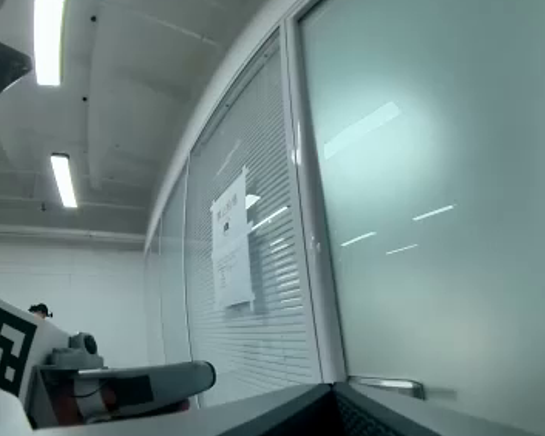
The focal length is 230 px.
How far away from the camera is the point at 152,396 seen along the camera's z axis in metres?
0.139

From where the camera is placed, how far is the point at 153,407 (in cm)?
13.7

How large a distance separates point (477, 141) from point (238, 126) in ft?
2.916

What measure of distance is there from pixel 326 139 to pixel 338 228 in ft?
0.777

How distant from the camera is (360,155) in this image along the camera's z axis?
48.8 cm

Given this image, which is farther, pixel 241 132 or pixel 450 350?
pixel 241 132

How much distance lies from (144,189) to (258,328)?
316.3 centimetres

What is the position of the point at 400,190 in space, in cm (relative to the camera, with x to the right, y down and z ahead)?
(23.3, -5.9, 39.4)

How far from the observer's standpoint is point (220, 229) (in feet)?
2.960

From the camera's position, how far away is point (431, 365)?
273 mm

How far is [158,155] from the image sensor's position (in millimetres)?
2794

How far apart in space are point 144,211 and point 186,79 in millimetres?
2068

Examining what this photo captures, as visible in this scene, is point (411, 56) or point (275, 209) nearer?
point (411, 56)

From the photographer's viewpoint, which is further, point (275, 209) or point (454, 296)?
point (275, 209)

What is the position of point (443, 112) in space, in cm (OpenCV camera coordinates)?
(29.1, -20.9, 34.3)

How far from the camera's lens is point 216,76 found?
1.429 m

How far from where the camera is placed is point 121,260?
3.330 m
